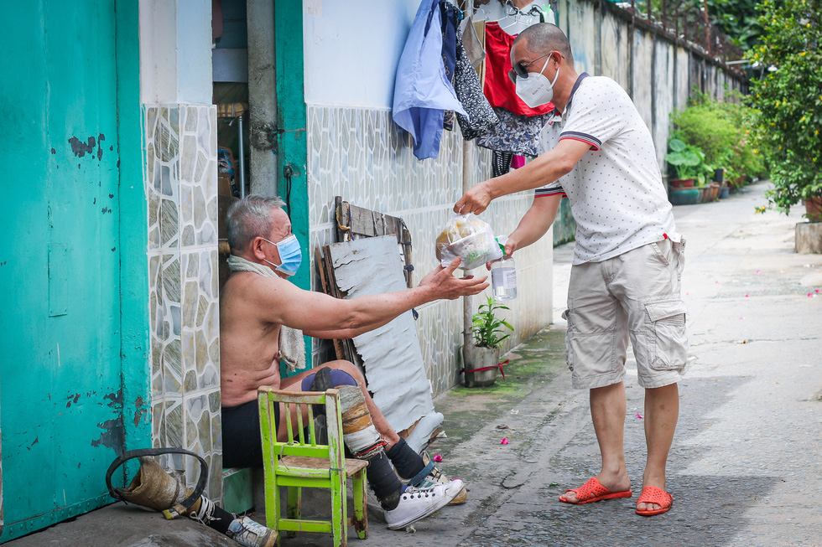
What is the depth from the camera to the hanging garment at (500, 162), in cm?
670.7
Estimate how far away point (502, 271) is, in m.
4.348
